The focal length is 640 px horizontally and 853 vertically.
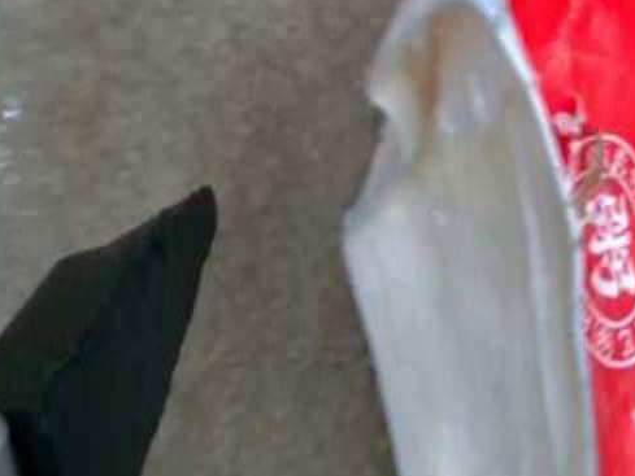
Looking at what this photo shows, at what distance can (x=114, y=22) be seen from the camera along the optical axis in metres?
0.15

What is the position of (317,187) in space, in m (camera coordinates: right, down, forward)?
(0.001, -0.009, 0.152)

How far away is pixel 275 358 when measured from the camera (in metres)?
0.15

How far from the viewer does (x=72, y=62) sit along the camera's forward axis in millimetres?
152

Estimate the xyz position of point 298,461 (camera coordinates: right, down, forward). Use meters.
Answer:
(-0.004, 0.038, 0.146)

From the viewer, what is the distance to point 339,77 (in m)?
0.15

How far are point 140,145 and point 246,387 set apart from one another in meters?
0.05

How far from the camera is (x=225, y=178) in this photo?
151mm

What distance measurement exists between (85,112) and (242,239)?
0.04 meters

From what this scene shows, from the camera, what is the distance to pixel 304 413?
147mm

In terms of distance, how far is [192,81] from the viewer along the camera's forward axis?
15.3 centimetres

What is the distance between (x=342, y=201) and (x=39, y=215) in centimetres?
6.6

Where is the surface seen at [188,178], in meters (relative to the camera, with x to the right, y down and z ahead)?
(-0.029, -0.010, 0.151)

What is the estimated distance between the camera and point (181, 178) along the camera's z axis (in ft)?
0.49

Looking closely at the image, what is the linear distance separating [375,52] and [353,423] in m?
0.07

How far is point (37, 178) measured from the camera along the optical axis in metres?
0.15

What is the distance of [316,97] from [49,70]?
0.06m

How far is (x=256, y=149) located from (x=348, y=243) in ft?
0.09
